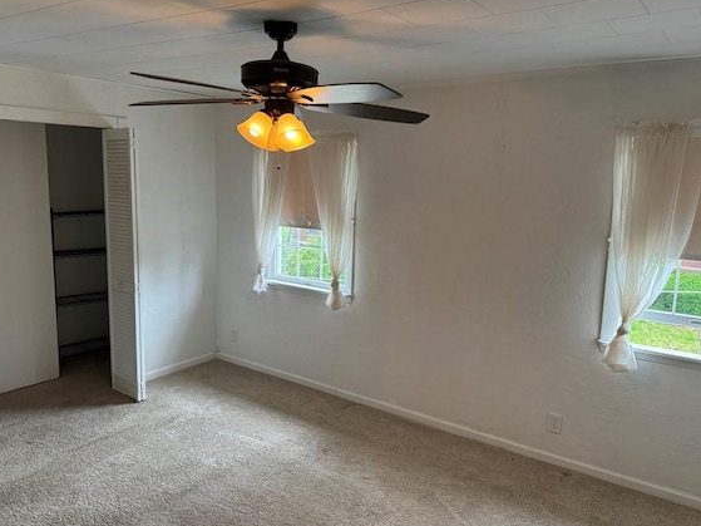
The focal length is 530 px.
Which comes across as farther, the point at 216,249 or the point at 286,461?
the point at 216,249

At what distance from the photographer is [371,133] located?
3874 mm

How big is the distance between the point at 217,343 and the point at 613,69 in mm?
3983

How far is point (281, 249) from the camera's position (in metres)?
4.67

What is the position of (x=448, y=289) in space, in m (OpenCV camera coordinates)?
(0.68, 0.18, 3.67)

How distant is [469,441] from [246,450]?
1.52 meters

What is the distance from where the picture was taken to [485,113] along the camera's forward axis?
3420 millimetres

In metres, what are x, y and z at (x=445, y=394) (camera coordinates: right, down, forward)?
(0.68, 0.94, 3.79)

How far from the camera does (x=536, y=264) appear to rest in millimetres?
3330

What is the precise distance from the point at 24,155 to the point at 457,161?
10.9 ft

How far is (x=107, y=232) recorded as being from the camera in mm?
4146

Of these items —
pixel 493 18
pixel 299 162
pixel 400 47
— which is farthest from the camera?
pixel 299 162

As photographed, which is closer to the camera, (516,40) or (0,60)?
(516,40)

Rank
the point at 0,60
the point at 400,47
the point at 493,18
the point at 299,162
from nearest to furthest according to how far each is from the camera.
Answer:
the point at 493,18, the point at 400,47, the point at 0,60, the point at 299,162

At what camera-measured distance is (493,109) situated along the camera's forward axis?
3389 mm

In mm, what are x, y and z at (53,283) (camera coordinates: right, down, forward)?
(-2523, 170, 4439)

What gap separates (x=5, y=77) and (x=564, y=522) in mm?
4301

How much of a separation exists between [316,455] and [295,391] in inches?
41.6

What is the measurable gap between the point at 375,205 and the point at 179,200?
1822 millimetres

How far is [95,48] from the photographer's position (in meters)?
2.85

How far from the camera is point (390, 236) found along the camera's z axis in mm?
3875

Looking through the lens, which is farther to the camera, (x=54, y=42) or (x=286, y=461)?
(x=286, y=461)

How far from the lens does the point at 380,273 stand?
3967 mm
